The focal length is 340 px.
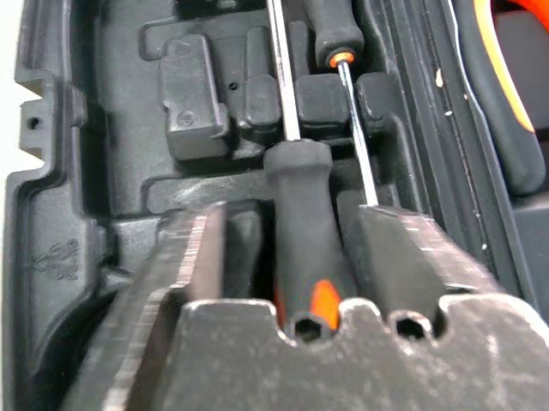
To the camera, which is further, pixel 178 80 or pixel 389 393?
pixel 178 80

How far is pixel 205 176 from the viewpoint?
0.122 meters

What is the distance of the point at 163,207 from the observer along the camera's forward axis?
0.392 feet

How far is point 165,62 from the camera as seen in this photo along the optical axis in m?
0.118

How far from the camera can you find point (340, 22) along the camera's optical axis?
11.7 centimetres

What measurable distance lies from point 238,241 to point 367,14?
9.2 centimetres

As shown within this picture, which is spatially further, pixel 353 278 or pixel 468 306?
pixel 353 278

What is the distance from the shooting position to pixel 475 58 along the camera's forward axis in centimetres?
10.3

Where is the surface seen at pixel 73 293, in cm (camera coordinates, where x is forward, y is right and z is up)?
(10.0, -5.8, -2.7)

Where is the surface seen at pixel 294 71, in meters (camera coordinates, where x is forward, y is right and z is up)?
(0.116, 0.009, 0.045)

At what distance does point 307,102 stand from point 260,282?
0.060m

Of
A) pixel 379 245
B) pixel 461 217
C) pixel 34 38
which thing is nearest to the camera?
pixel 379 245

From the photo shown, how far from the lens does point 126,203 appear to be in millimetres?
120

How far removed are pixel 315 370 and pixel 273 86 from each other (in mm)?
91

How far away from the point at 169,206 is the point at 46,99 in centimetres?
5.2

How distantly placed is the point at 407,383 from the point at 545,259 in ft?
0.239

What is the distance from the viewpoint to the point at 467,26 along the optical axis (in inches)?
4.16

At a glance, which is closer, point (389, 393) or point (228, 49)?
point (389, 393)

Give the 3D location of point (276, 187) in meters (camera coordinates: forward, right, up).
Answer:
(0.097, 0.002, 0.004)

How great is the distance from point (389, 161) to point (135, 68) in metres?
0.103

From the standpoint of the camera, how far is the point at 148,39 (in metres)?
0.136

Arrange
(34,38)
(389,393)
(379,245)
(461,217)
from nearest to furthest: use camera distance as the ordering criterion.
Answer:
1. (389,393)
2. (379,245)
3. (461,217)
4. (34,38)

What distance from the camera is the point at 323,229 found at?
0.298 feet
